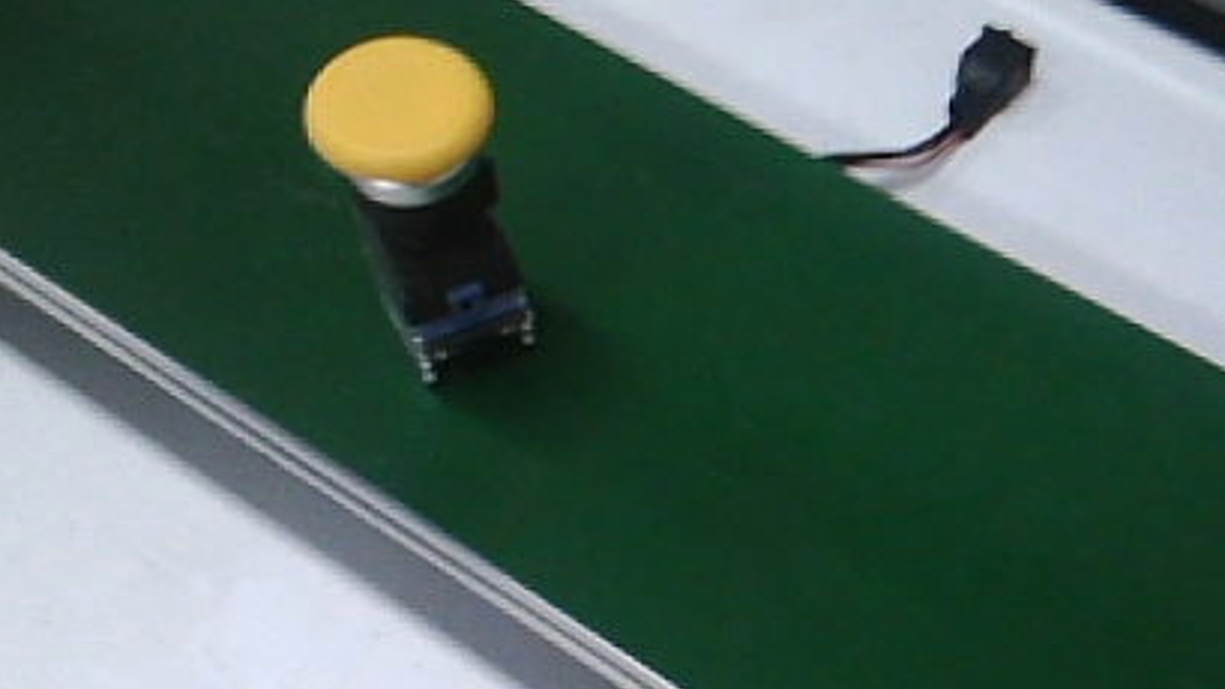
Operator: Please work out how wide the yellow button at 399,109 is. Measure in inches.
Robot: 1.3 inches.
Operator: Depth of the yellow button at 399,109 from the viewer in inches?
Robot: 10.9 inches.
